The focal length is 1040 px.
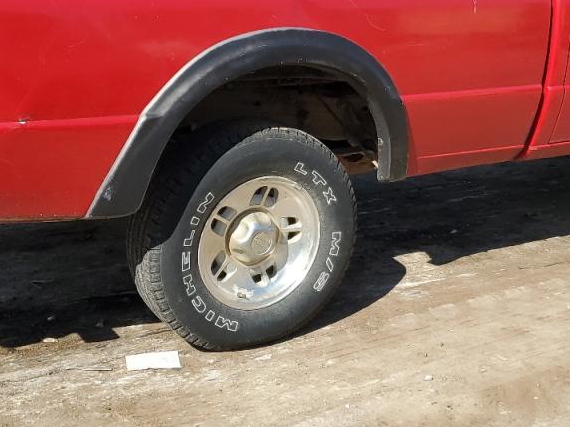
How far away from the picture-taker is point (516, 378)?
12.0ft

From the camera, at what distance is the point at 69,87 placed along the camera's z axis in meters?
3.15

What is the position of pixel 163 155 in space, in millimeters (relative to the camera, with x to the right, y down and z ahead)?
(-415, -200, 3562)

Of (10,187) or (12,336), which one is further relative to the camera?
(12,336)

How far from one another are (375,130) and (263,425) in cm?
131

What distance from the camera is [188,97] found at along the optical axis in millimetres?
3317

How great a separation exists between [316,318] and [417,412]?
78 centimetres

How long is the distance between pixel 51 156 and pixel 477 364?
65.6 inches

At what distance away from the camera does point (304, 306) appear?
3.86m

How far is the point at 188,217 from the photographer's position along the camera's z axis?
3505 millimetres

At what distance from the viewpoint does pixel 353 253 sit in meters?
4.82

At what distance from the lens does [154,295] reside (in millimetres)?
3581

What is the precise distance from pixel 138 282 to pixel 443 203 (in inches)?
93.1

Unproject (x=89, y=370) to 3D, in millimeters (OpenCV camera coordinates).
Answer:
(-673, 537, 3679)

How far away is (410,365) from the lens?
374 cm

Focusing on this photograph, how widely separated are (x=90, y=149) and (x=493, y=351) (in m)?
1.65

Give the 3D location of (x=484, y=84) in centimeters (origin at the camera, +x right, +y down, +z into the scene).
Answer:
(78, -50, 399)

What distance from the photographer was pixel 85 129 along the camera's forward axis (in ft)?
10.6

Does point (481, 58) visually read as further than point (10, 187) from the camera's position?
Yes

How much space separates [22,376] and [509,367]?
5.55ft
